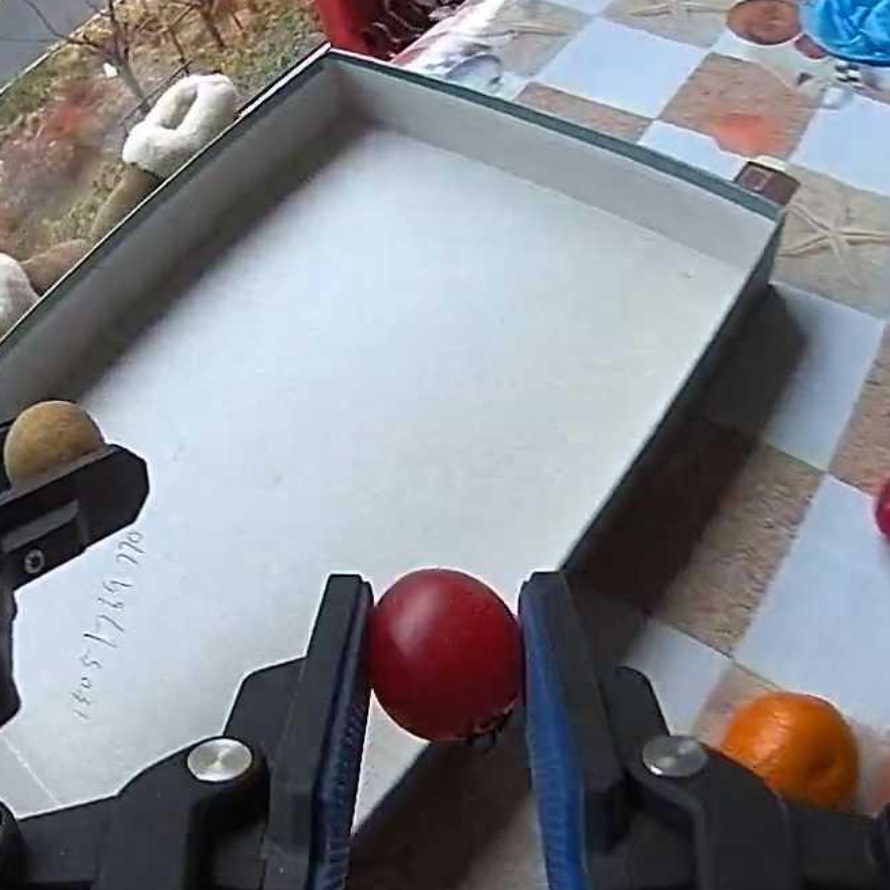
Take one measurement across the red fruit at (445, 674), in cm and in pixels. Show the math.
Actual size ≈ 2.3 cm
Opposite edges: (445, 569), (445, 740)
Size in pixels = 740 - 569 = 171 px
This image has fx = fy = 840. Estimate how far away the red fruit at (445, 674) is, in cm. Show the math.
Depth = focal length · actual size / size in pixels = 840 · 2.3 / 171 = 11.3 cm
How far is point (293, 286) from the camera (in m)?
0.307
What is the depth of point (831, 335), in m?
0.258
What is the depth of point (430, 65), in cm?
38.2
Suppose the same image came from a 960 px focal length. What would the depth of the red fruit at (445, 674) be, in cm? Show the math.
Depth = focal length · actual size / size in pixels = 960 · 2.3 / 171 = 12.9 cm
